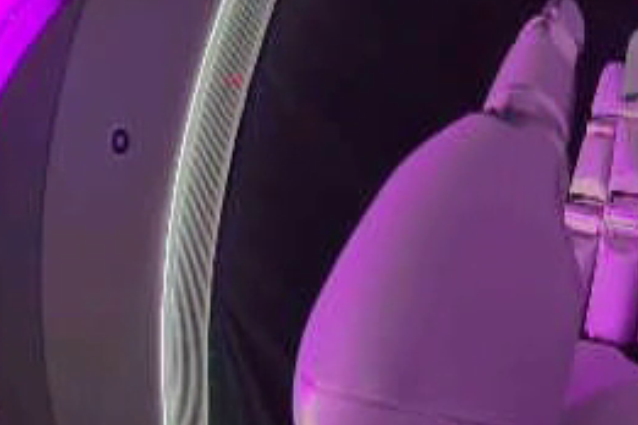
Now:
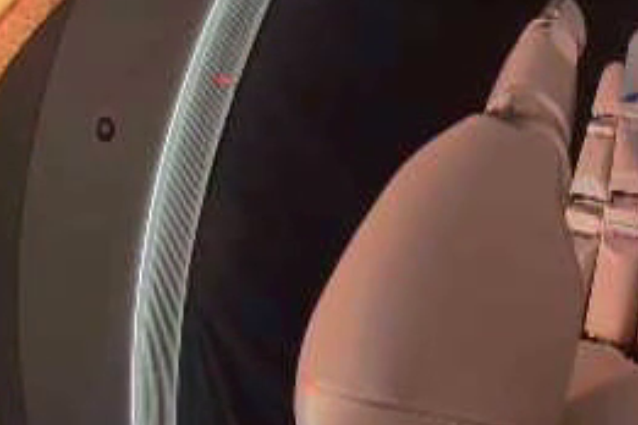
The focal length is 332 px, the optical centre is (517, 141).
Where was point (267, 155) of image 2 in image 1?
[283, 150]
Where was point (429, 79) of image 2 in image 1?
[441, 57]
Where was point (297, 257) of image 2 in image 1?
[317, 250]
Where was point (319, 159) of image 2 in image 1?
[334, 149]
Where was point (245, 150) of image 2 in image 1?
[261, 148]
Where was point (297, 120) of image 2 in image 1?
[310, 113]
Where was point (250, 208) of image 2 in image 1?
[269, 205]
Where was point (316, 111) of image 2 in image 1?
[329, 101]
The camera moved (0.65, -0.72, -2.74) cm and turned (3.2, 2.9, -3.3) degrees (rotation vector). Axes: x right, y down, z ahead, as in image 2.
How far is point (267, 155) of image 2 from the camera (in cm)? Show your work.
In image 1: (283, 150)
Lens distortion: too large to triangulate
Estimated depth ≈ 107.8 cm
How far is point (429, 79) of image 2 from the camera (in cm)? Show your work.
In image 1: (441, 57)
Lens distortion: too large to triangulate
Estimated depth ≈ 86.5 cm
